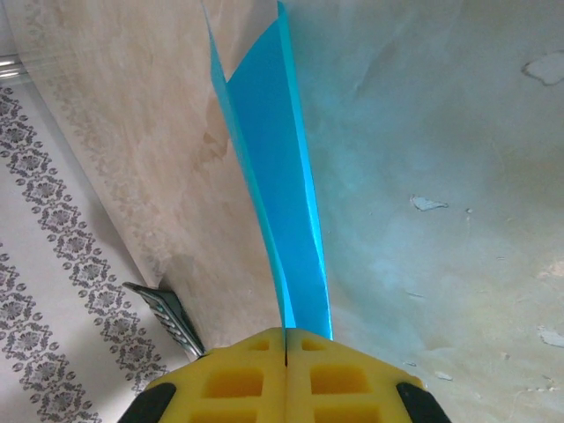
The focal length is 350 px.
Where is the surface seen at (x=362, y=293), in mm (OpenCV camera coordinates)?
(38, 37, 165)

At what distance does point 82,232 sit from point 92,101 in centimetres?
36.0

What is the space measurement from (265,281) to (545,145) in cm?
18.6

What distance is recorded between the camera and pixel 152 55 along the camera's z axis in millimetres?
226

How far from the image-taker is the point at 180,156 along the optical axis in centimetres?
26.3

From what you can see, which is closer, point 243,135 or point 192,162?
point 243,135

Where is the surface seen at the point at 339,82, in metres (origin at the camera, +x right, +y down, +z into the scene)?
(0.021, -0.048, 0.124)

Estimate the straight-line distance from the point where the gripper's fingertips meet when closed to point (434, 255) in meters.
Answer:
0.066

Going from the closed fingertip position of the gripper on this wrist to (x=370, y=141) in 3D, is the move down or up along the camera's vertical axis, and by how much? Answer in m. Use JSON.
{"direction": "up", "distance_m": 0.062}

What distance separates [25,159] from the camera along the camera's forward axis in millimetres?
652

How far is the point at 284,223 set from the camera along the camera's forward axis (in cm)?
15.9

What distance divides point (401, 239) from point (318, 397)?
0.085 meters

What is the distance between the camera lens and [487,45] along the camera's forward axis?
85mm

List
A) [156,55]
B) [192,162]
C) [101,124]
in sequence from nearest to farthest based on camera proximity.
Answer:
[156,55] < [192,162] < [101,124]

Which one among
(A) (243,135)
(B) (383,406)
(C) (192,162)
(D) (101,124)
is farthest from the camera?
(D) (101,124)

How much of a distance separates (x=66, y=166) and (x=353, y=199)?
0.710m

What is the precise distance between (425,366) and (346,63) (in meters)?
0.132

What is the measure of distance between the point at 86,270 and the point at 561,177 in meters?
0.727

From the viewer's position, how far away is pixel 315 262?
158 mm

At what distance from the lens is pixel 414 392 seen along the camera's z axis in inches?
2.39

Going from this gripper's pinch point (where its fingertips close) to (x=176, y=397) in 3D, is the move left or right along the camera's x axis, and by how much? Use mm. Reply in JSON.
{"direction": "left", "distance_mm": 19}

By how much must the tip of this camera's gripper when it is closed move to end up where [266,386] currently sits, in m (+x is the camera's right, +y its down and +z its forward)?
(-0.004, -0.003, -0.029)

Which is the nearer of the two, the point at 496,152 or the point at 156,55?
the point at 496,152

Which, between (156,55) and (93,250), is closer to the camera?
(156,55)

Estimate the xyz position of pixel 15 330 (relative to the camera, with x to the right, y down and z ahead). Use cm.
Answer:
(-45.4, 19.5, 58.4)

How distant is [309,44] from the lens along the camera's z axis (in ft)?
0.414

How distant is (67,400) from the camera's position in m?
0.592
